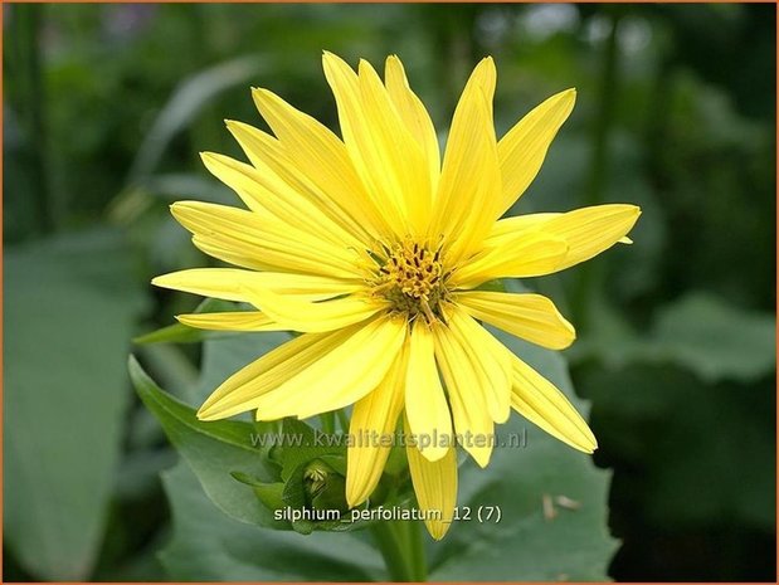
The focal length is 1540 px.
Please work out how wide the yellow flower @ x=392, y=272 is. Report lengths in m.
Close to 0.073 metres.
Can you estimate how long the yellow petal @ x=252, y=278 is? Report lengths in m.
I'd put the yellow petal @ x=252, y=278 at 0.031 metres.
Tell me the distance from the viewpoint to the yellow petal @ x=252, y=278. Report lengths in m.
It's 0.230 metres away.
